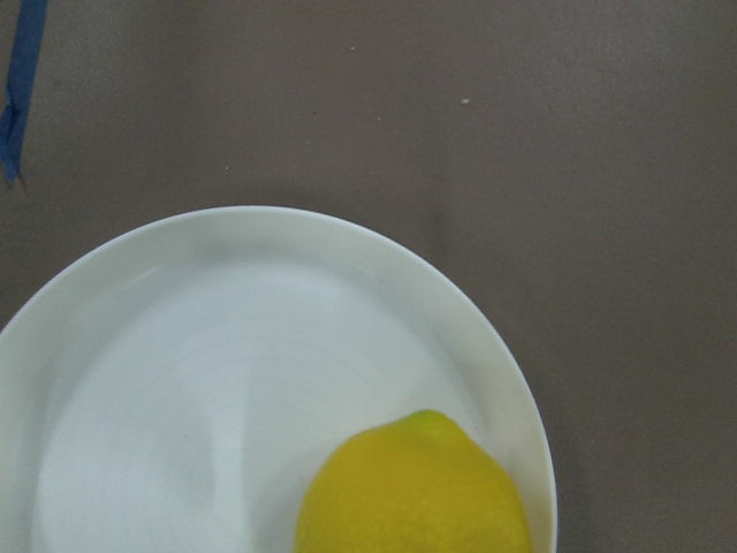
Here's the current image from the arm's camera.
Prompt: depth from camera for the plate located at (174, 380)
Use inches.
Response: ~6.7 in

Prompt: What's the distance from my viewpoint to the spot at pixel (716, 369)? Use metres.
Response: ~0.180 m

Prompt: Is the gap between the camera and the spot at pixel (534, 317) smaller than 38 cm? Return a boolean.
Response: True

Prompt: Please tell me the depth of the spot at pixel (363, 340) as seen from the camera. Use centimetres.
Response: ~17.1 cm

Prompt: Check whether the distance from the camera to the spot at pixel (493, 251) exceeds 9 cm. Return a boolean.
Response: True

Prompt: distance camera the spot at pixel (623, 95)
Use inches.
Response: ~7.5 in

